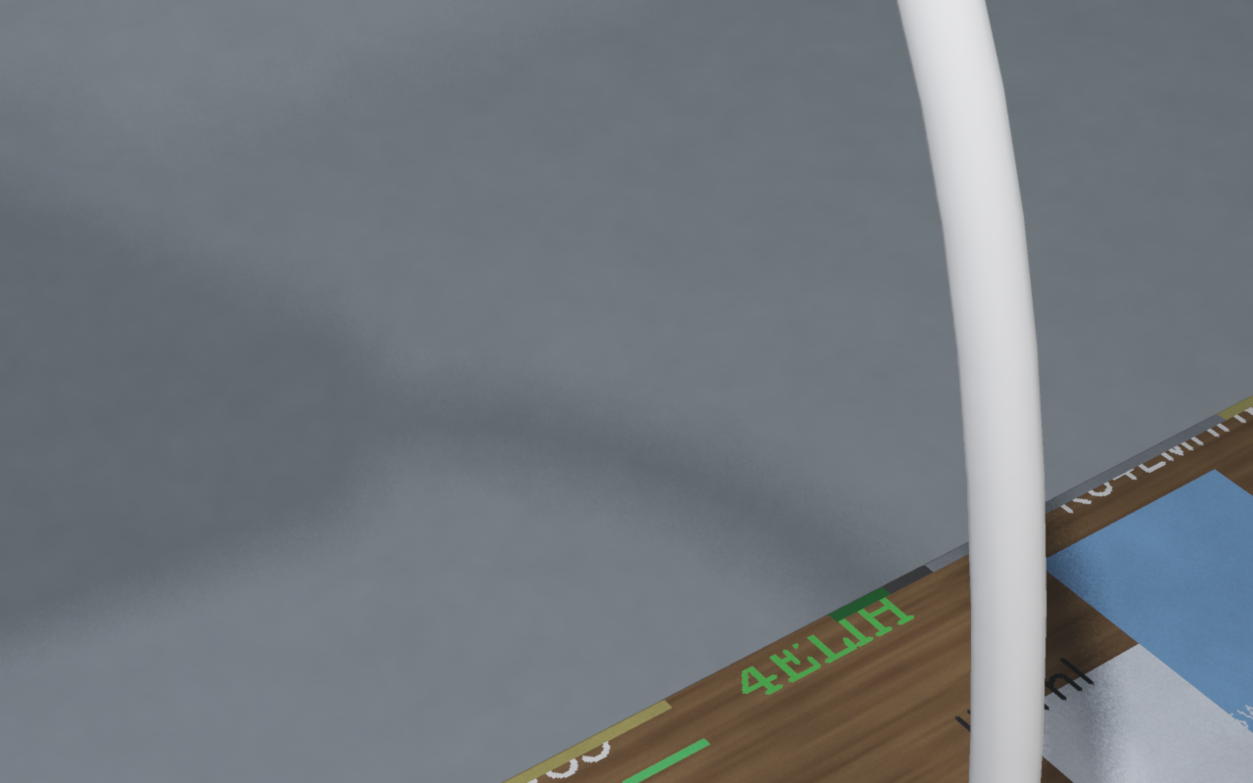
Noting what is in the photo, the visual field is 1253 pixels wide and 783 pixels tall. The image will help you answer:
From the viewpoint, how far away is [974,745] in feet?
1.438

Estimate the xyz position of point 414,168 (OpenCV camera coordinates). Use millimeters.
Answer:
(-163, -171, 1937)

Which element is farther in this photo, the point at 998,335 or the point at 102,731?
the point at 102,731

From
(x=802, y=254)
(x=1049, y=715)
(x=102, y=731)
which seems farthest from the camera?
(x=802, y=254)

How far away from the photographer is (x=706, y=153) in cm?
195.9

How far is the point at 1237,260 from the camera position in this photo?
1852mm

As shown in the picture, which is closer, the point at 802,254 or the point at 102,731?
the point at 102,731

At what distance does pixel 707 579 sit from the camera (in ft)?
5.157

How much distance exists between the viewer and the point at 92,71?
204.5 cm

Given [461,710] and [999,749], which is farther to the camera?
[461,710]

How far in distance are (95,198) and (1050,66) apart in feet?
2.544

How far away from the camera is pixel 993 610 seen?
0.416 metres

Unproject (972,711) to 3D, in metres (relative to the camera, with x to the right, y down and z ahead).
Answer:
(0.060, 0.055, 0.436)

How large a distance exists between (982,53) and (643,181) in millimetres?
1568

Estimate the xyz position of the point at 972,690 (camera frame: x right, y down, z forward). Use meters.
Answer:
(0.059, 0.051, 0.433)

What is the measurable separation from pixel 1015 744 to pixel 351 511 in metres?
1.212

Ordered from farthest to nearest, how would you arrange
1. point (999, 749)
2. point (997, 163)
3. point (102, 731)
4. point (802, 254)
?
point (802, 254) > point (102, 731) > point (999, 749) > point (997, 163)

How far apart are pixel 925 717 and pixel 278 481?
3.467 ft

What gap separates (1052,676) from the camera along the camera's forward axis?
25.28 inches

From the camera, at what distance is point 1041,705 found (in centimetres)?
43.2

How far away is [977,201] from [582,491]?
1.270 m

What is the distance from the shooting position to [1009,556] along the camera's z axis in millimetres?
409
